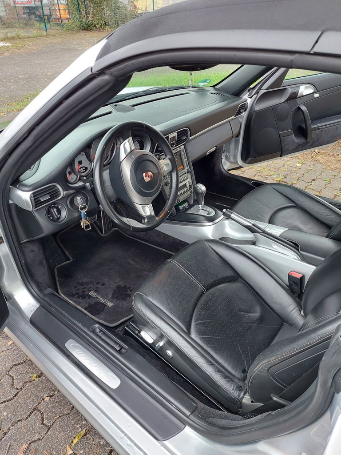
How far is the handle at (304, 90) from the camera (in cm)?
213.7
